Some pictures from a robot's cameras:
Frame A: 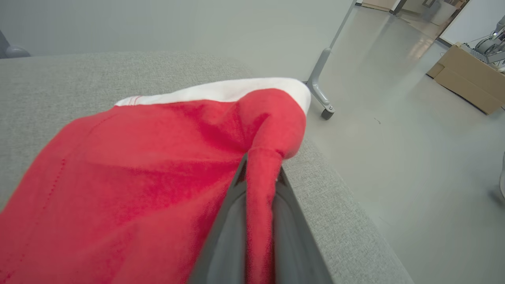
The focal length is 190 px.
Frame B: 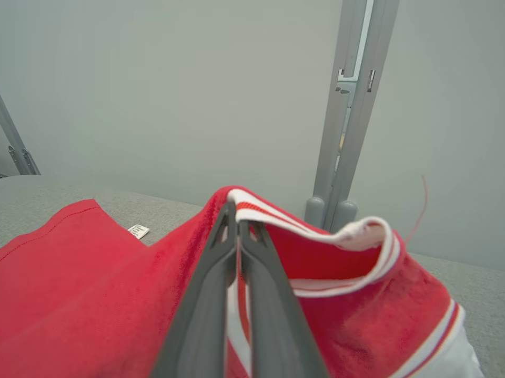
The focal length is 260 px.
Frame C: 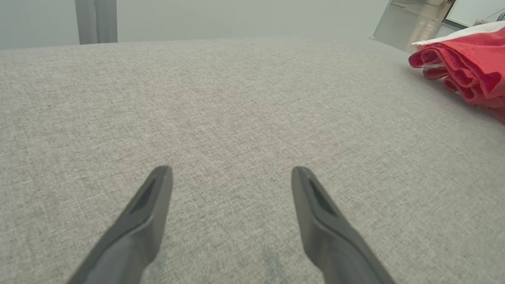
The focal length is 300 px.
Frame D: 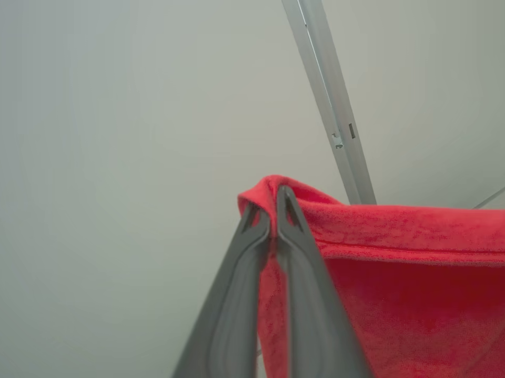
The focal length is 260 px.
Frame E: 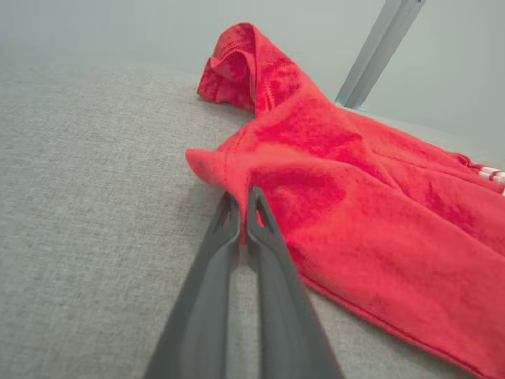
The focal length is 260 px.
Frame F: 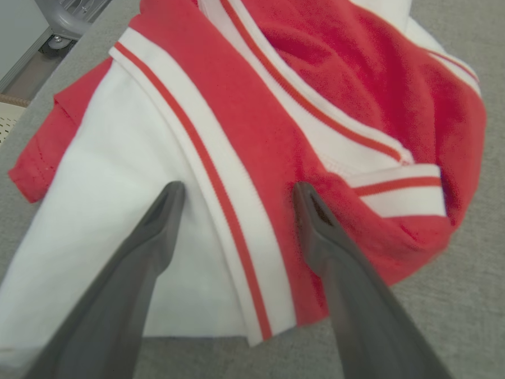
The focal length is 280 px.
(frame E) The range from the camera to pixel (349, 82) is 57.7 cm.
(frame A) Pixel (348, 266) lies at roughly 15.3 cm from the camera.
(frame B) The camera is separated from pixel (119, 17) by 50.8 cm.
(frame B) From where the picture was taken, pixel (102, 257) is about 26.0 cm away.
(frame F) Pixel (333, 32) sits 12.3 cm from the camera.
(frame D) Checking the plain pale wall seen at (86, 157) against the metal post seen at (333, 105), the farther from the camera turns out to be the metal post.
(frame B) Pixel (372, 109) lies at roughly 47.8 cm from the camera.
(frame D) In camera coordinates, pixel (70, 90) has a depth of 40.9 cm.
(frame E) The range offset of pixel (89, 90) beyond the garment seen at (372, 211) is 5.6 cm.
